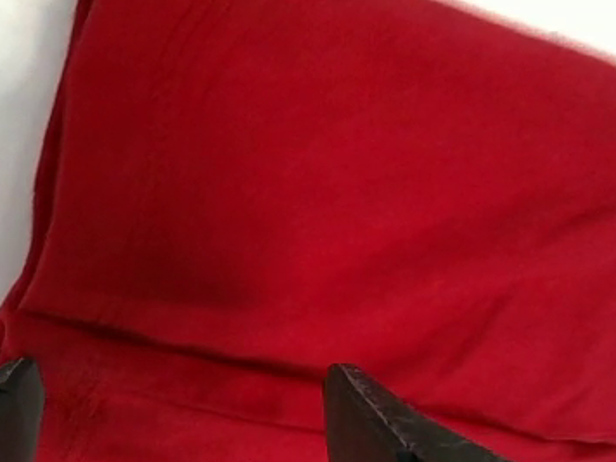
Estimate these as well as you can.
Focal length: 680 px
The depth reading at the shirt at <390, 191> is 0.180 metres.
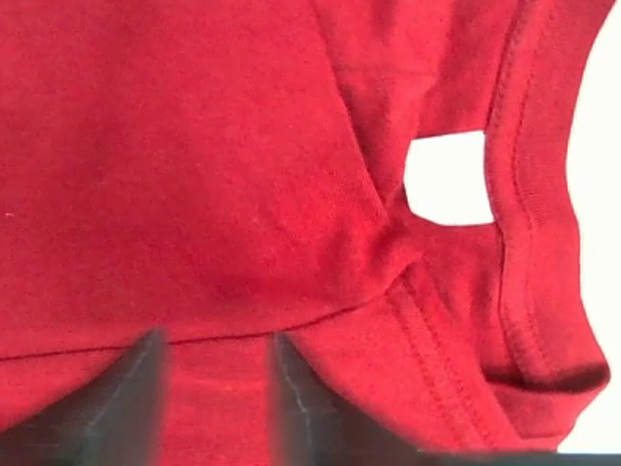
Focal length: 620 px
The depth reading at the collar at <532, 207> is 0.191 metres.
